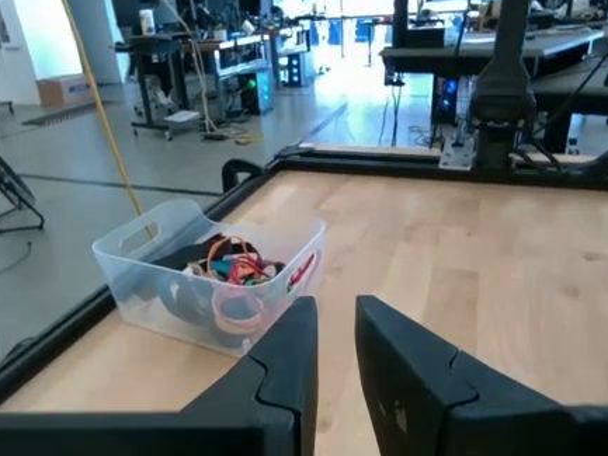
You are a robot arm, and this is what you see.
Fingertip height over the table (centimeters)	20.3
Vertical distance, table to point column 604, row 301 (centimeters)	0.0
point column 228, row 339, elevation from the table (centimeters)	2.3
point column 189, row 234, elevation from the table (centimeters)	4.4
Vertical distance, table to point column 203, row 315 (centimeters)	4.3
